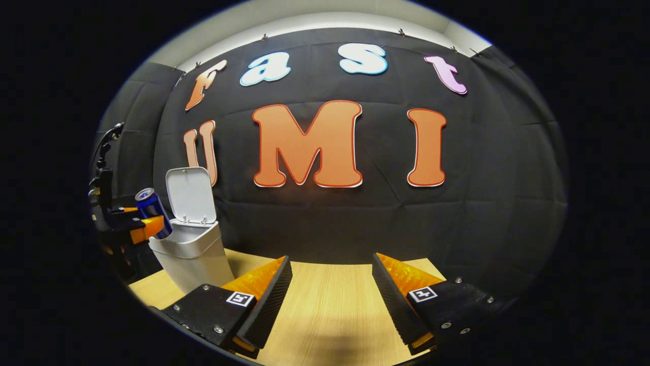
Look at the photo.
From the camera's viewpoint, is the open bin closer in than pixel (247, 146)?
yep
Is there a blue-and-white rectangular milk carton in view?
nope
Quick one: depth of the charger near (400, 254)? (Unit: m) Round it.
No charger in view, so I can't say.
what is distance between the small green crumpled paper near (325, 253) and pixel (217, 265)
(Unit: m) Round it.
There isn't a small green crumpled paper in this view.
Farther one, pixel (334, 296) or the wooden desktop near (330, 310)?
pixel (334, 296)
